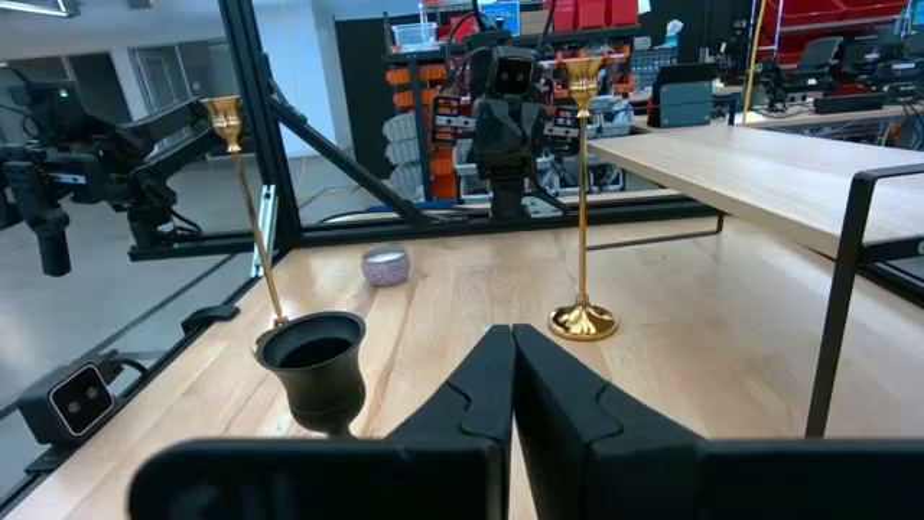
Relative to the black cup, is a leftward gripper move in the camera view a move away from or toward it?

toward

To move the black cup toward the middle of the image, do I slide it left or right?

right

